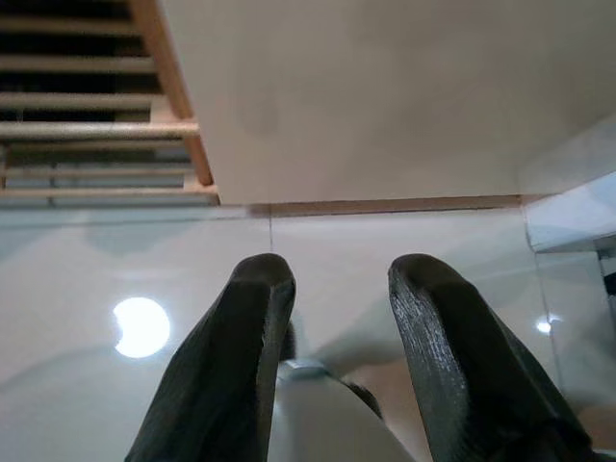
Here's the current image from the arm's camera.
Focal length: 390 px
Q1. distance from camera to the surface at (590, 258)?
A: 75 cm
B: 22 cm
C: 12 cm
D: 41 cm
A1. A: 75 cm

Q2. Could you figure out which of the surface at (401, 266) and the surface at (500, 208) is farther away?
A: the surface at (500, 208)
B: the surface at (401, 266)
A2. A: the surface at (500, 208)

Q3. Quick one: depth of the surface at (112, 239)?
A: 32 cm
B: 66 cm
C: 139 cm
D: 291 cm
A3. B: 66 cm

Q4. How far off is the surface at (263, 139) from whoever took this picture?
A: 41 cm
B: 20 cm
A4. A: 41 cm

Q5. What is the range offset of the surface at (190, 266) behind the surface at (208, 50)?
A: 39 cm
B: 78 cm
A5. A: 39 cm

Q6. I want to know how far the surface at (500, 208) is from the surface at (590, 258).
A: 20 cm
B: 6 cm
C: 3 cm
D: 11 cm
A6. A: 20 cm

Q7. Could you work out the distance between the surface at (263, 139) and the surface at (190, 266)?
A: 53 cm
B: 34 cm
A7. B: 34 cm

